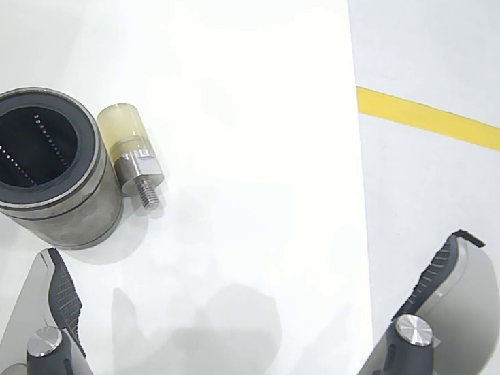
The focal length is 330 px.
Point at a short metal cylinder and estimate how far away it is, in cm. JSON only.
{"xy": [32, 152], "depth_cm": 14.7}
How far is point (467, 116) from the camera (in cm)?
115.4
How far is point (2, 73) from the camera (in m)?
0.202
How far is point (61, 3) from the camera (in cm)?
22.4
